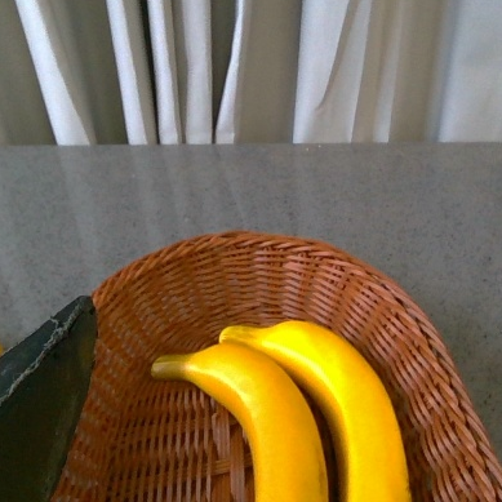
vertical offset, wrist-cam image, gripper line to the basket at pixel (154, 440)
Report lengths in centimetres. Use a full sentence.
Relative to where the jaws point in the wrist view, the basket at pixel (154, 440) is 21.8 cm down.
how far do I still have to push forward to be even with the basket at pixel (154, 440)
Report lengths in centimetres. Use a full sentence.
Measured along the approach axis, the fingertips are short of the basket at pixel (154, 440) by 12.2 cm.
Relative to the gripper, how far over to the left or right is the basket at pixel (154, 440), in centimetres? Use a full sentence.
The left/right displacement of the basket at pixel (154, 440) relative to the tool tip is 7.8 cm to the left.
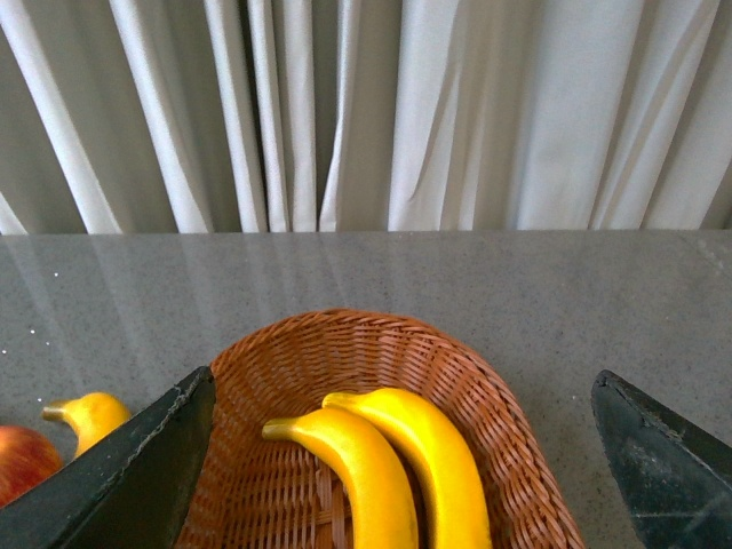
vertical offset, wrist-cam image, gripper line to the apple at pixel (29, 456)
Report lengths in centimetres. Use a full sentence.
Relative to where the jaws point in the wrist view, the apple at pixel (29, 456) is 17.2 cm down.
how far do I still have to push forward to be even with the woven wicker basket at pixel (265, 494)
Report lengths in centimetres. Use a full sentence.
Measured along the approach axis, the fingertips are short of the woven wicker basket at pixel (265, 494) by 12.2 cm.
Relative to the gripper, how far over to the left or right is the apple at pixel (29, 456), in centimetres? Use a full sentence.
The left/right displacement of the apple at pixel (29, 456) relative to the tool tip is 22.3 cm to the left.
